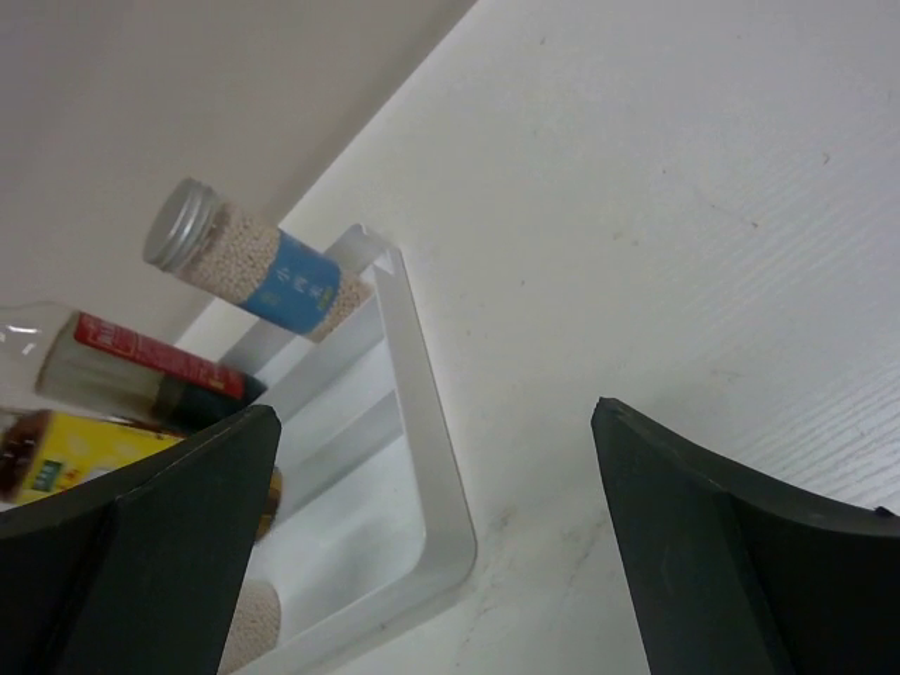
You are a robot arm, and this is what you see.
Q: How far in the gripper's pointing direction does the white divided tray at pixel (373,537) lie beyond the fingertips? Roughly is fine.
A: 4 cm
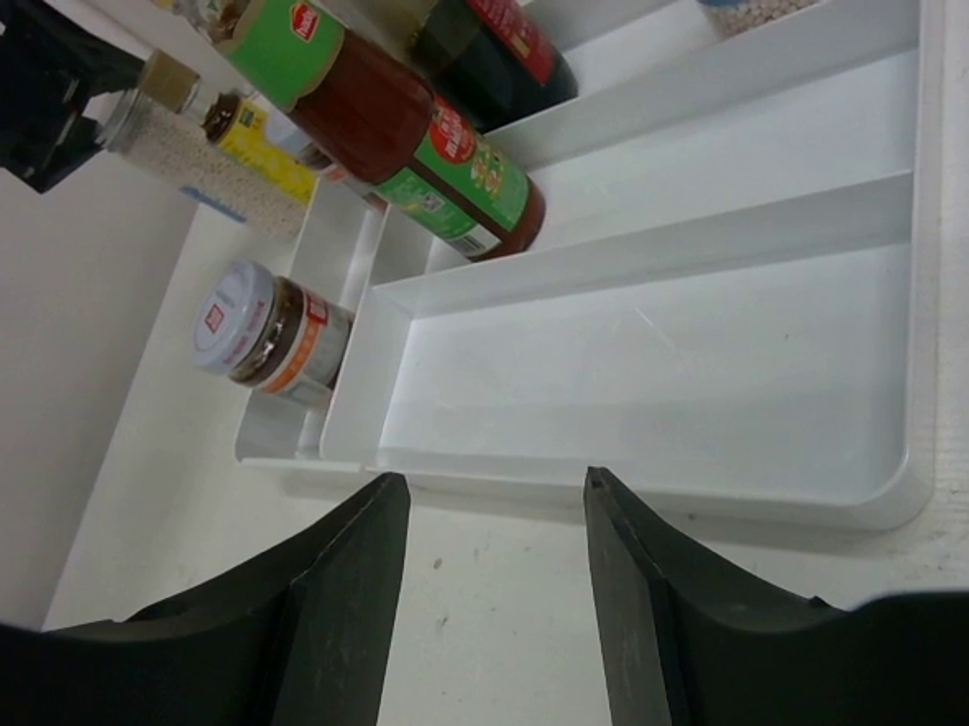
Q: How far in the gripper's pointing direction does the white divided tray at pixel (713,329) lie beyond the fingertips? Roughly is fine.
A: 10 cm
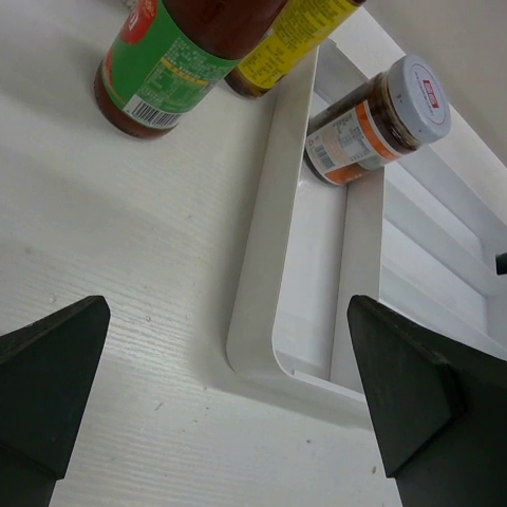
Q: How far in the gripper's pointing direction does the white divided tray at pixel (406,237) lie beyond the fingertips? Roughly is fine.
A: 19 cm
